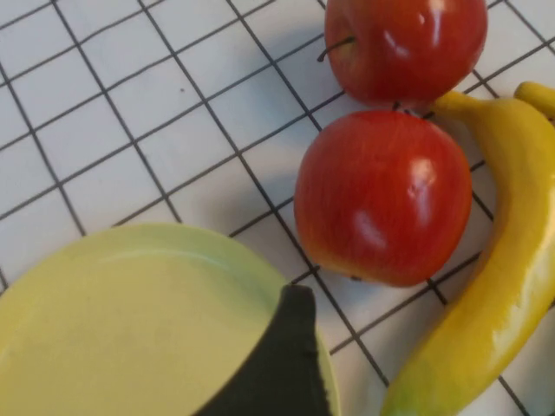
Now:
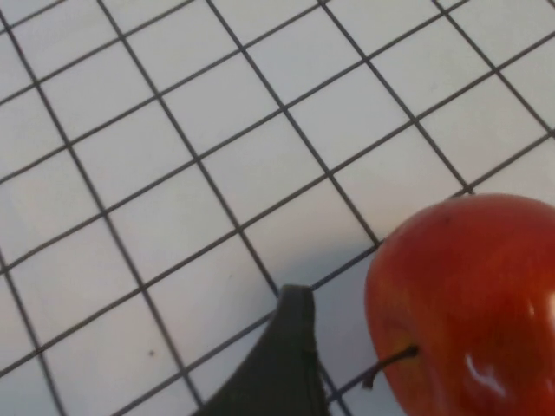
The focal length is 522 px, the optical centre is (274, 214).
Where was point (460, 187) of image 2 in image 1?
out of view
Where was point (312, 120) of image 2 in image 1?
out of view
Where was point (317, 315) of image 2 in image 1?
[295, 67]
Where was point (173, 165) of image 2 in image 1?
out of view
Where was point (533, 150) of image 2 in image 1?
out of view
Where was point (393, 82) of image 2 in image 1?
out of view
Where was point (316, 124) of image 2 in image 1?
out of view
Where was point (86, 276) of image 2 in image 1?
[138, 46]
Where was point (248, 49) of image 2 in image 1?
out of view
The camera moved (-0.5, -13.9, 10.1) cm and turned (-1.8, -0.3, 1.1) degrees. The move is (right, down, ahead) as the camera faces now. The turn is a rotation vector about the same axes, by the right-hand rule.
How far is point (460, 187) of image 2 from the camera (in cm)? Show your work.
Match in image 1: out of view, so can't triangulate
Depth ≈ 22.0 cm
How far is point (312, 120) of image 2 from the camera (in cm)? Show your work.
Match in image 1: out of view, so can't triangulate
Depth ≈ 23.3 cm
